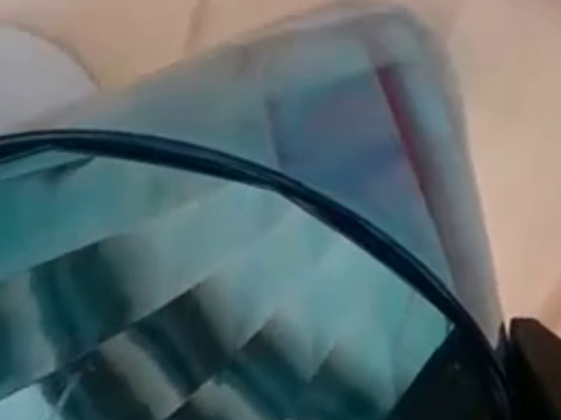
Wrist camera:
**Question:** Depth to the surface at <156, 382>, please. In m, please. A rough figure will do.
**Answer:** 0.15

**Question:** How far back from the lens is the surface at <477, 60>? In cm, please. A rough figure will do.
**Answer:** 24

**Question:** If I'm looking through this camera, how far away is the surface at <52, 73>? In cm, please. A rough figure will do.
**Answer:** 27

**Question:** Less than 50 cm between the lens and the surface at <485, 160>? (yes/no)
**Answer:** yes

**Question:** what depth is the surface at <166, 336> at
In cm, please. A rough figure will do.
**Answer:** 15

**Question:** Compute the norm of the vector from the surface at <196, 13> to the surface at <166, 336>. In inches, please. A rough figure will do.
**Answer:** 6

